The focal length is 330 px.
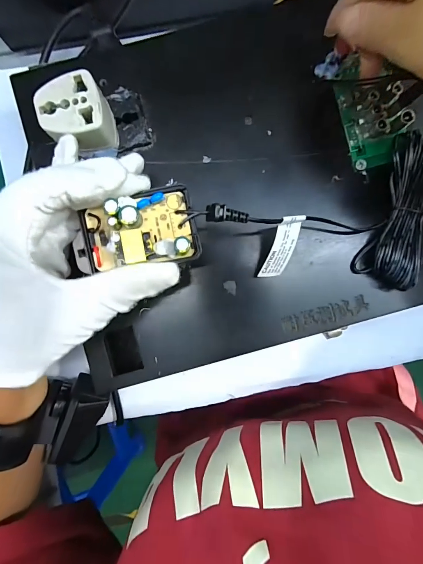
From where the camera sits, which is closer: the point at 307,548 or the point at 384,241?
the point at 307,548

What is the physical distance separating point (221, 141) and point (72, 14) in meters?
0.156

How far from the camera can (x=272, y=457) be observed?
0.222 m

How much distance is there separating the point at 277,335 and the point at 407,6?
18.2 centimetres

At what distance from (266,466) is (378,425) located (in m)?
0.081

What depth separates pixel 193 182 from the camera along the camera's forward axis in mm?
222

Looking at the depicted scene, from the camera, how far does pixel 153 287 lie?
0.546ft

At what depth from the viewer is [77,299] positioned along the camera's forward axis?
0.157 metres

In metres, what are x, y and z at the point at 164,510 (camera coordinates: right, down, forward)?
(-0.031, 0.150, 0.215)

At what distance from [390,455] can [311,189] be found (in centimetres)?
17.6

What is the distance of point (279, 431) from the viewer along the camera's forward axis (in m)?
0.237

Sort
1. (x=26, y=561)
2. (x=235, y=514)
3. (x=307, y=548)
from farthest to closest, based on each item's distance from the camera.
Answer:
(x=26, y=561) → (x=235, y=514) → (x=307, y=548)

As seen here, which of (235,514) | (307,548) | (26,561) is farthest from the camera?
(26,561)

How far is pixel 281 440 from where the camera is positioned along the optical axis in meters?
0.230

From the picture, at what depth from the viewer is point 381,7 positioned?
155 millimetres

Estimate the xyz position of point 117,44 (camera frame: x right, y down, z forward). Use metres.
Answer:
(-0.070, -0.178, 0.244)

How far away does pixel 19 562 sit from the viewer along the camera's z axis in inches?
8.51

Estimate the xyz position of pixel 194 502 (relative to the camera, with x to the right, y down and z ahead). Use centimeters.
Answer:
(-1.1, 14.2, 21.0)

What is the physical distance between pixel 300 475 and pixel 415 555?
6.6 centimetres

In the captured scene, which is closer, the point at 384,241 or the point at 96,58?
the point at 384,241

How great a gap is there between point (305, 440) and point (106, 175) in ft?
0.678

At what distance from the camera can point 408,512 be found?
0.557 ft
